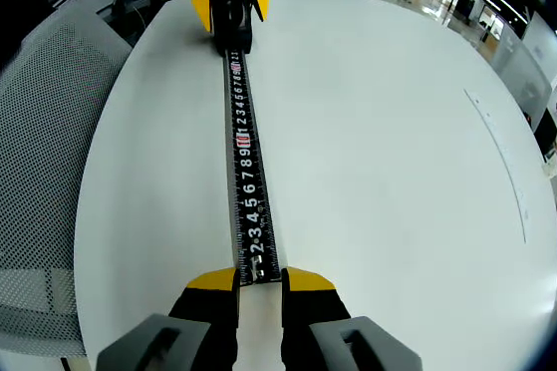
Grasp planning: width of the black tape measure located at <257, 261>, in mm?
23 millimetres.

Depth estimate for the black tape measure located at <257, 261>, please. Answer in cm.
11.8 centimetres.

